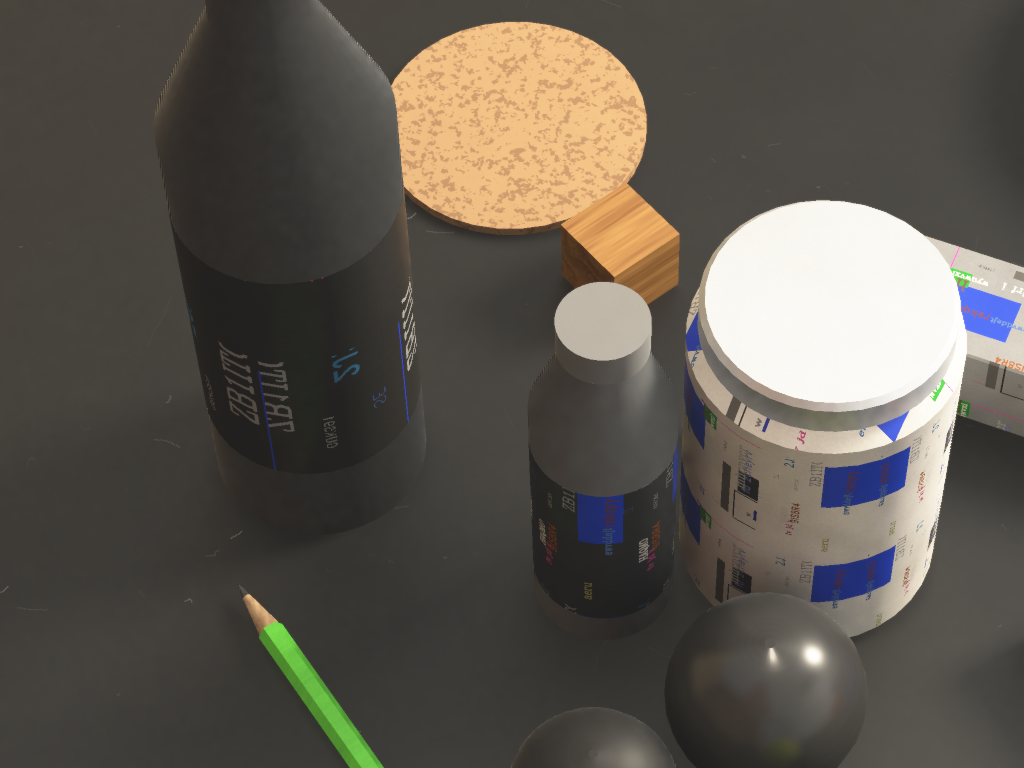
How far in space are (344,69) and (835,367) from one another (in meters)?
0.177

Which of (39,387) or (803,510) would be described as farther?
(39,387)

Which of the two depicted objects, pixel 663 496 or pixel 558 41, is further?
pixel 558 41

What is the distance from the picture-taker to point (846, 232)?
96.4 cm

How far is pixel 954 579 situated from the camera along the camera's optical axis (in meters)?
1.057

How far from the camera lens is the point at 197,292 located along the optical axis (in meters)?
0.978

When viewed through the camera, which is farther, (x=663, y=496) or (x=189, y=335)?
(x=189, y=335)

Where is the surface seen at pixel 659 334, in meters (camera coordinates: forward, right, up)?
(1.120, 0.055, 0.018)

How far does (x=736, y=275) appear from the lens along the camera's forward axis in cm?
95.5

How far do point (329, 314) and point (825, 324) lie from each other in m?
0.158

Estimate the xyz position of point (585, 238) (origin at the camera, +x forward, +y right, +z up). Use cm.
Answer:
(110.7, 2.7, 5.3)

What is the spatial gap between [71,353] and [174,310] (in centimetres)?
4.2

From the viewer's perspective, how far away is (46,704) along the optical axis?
103.8cm

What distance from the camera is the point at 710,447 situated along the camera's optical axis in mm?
973

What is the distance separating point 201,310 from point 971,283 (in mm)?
283

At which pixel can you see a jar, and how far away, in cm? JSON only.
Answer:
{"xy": [819, 410], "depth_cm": 92.8}

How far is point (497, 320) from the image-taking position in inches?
44.32

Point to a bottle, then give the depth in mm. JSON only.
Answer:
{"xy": [603, 468], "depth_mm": 957}

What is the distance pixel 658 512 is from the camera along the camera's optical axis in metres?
0.993
